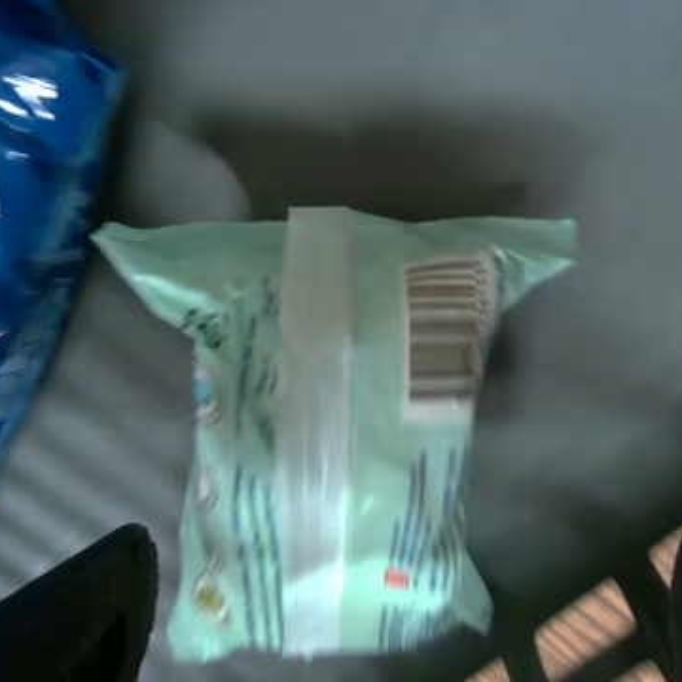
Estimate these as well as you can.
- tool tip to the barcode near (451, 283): 5 centimeters.
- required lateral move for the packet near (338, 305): Left.
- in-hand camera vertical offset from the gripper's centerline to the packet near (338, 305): 3 centimeters up.
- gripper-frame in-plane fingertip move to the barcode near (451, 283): 1 centimeter right / 4 centimeters up.
